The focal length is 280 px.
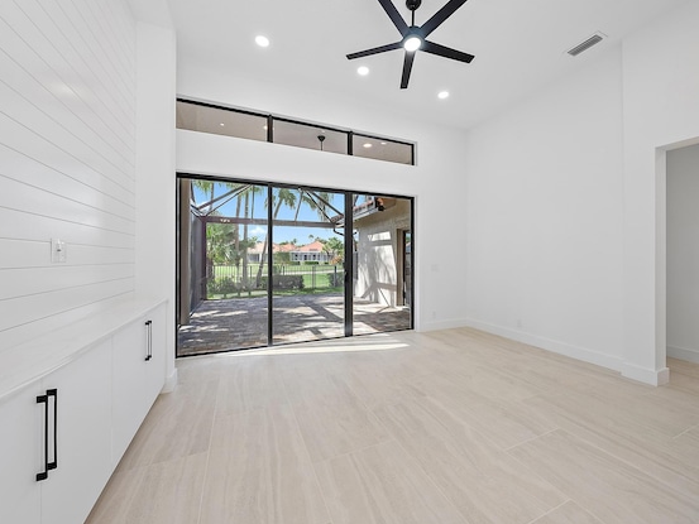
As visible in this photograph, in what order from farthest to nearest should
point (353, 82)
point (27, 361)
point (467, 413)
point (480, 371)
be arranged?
point (353, 82)
point (480, 371)
point (467, 413)
point (27, 361)

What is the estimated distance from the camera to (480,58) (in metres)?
3.47

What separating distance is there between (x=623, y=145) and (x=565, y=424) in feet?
10.1

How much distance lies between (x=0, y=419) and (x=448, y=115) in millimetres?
5715

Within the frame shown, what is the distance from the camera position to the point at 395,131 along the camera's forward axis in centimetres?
478

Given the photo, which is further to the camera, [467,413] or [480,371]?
[480,371]

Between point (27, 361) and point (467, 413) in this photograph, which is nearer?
point (27, 361)

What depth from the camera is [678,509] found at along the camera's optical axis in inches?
56.3

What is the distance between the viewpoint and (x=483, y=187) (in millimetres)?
5043

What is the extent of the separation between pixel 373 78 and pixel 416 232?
245 centimetres

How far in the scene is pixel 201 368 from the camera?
3363 mm

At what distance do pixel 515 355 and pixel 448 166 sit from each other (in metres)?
3.43

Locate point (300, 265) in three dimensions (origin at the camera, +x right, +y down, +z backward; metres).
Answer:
(-0.75, 0.06, -4.36)

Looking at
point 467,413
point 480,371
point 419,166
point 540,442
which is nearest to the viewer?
point 540,442

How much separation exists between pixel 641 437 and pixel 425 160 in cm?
438

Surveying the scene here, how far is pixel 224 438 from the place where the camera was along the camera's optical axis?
2.06 metres

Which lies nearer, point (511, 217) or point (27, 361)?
point (27, 361)

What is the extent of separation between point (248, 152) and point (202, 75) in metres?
1.06

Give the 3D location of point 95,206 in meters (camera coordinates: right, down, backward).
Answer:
(-1.81, -0.40, -2.06)

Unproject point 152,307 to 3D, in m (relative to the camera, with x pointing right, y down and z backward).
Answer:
(-1.55, 0.36, -2.27)

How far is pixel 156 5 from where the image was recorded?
2.67m

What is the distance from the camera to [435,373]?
3.18 meters

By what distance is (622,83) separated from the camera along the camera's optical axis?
315 centimetres
